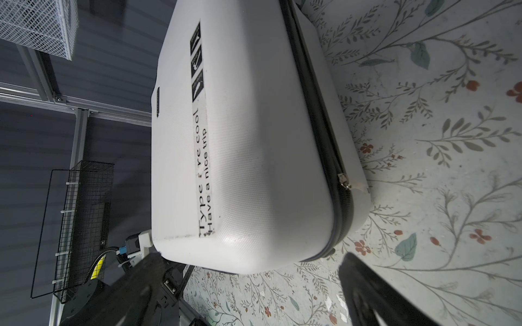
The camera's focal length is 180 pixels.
Q1. Suppose the luggage at (261, 195) is pushed on its left side, camera view. Does it slide toward the silver zipper slider at (343, 178)?
A1. yes

Q2. If this photo were rotated 90 degrees counterclockwise, would the luggage at (261, 195) end up below or above the silver zipper slider at (343, 178)?
A2. below

